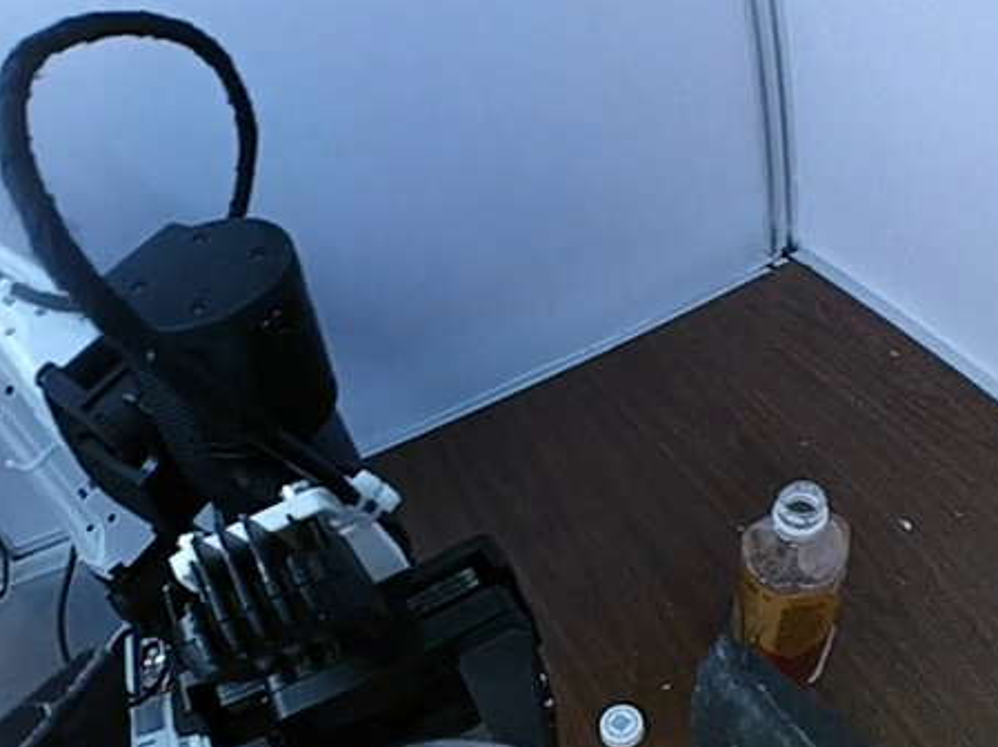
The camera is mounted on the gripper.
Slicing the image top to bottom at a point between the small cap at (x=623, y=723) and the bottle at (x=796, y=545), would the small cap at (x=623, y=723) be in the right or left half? left
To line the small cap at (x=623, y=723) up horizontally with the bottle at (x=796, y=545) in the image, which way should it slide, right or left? right
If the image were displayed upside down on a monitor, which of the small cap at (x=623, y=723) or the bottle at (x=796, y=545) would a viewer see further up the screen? the small cap
